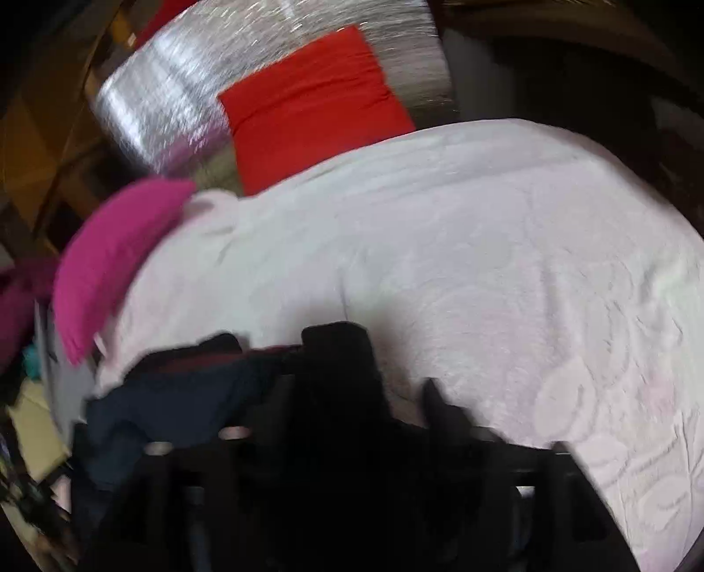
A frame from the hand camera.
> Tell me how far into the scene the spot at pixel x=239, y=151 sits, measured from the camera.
51.4 cm
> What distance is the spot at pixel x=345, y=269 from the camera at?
22.8 cm
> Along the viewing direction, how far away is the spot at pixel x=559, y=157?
23.3 cm
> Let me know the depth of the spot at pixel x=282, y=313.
22.3 cm
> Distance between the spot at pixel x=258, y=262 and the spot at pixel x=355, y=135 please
36.0 cm
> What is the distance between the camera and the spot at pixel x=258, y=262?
29.3 cm
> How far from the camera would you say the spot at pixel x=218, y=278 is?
31.8 cm
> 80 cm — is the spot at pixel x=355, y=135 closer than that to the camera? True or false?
True
